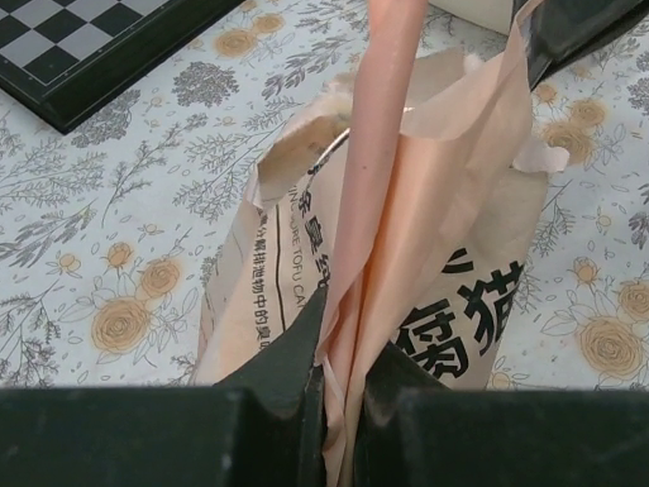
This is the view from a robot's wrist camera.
What is the distance between the camera and the surface at (43, 359)?
Answer: ~33.5 centimetres
Report the depth value at the surface at (638, 119).
Answer: ~40.4 centimetres
Hey, which is nearer the camera, the surface at (79, 321) or the surface at (504, 127)?
Answer: The surface at (504, 127)
Please determine how far apart the surface at (29, 181) and the surface at (638, 119) are.
Answer: ~50.8 centimetres
